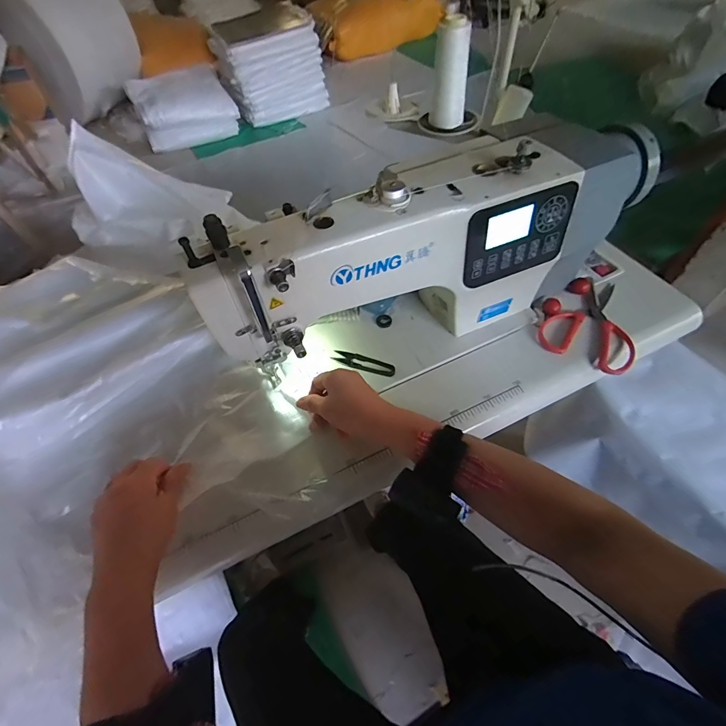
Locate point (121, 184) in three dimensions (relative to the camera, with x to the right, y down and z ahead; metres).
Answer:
(-0.665, -0.491, 1.063)

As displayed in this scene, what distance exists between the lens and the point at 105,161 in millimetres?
1033

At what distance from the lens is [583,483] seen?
2.772 feet

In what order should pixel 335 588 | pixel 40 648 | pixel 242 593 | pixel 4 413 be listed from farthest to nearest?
1. pixel 335 588
2. pixel 242 593
3. pixel 4 413
4. pixel 40 648

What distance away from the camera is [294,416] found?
20.46 inches

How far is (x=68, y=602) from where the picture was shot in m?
0.393

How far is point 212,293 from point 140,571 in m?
0.265

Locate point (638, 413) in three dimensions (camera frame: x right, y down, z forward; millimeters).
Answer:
(538, 99, 756)

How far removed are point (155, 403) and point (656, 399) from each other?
90.0 cm

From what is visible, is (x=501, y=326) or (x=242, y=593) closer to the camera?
(x=501, y=326)

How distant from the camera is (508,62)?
0.691 metres

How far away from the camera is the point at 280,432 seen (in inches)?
19.92

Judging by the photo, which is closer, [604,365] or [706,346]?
[604,365]

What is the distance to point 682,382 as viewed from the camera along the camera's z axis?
78.1 cm

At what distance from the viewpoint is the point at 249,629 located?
0.559 m

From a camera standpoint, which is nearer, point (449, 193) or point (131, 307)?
point (449, 193)

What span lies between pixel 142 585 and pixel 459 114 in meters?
0.935

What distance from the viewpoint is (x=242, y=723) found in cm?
50.0

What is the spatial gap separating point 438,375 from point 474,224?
9.31 inches

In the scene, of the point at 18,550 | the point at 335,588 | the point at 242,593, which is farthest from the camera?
the point at 335,588

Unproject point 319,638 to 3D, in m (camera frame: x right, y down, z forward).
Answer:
(-0.113, 0.717, 1.008)

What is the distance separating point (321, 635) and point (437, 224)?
107.0 centimetres

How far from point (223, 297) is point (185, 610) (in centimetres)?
77.2
